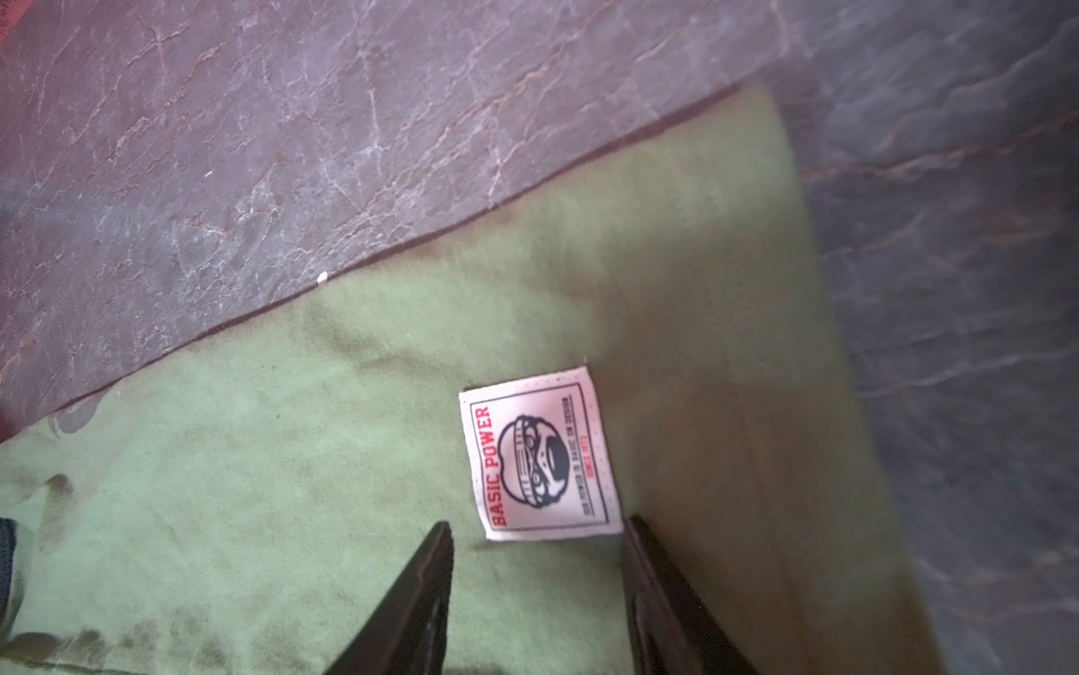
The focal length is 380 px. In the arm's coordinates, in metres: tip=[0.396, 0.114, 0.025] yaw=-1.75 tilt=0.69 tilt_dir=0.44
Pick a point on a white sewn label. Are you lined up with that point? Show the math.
White sewn label: at (534, 430)
Where the gripper would land if it went straight down: (548, 525)
Offset right in the picture ≈ -0.004 m
Offset up in the picture ≈ 0.024 m
Picture right, in the arm's axes = (cos(yaw), sin(yaw)) = (cos(-1.75), sin(-1.75)) = (-0.178, -0.984)
Picture up, in the arm's axes = (-sin(yaw), cos(yaw)) = (0.984, -0.178)
Move = offset right × picture right + offset up × picture up = -0.004 × (-0.178, -0.984) + 0.024 × (0.984, -0.178) = (0.024, 0.000) m
Target = tip + move = (0.396, 0.114) + (0.024, 0.000) = (0.420, 0.114) m
Length of the move = √(0.024² + 0.000²) = 0.024 m
Lined up (within 0.02 m)? 0.024 ≥ 0.02, so no
